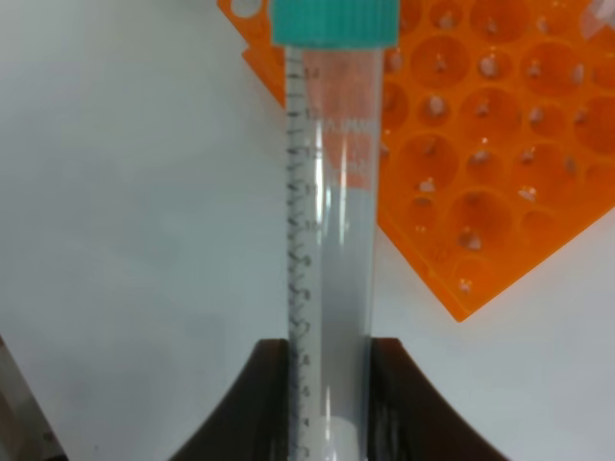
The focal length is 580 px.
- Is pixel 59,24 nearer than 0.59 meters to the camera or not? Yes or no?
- Yes
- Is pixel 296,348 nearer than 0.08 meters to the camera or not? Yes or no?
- No
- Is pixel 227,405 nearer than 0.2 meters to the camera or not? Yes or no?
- Yes
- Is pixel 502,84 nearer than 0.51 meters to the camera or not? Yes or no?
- Yes
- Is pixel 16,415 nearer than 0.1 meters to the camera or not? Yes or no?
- No
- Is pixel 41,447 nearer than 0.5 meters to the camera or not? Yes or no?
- Yes
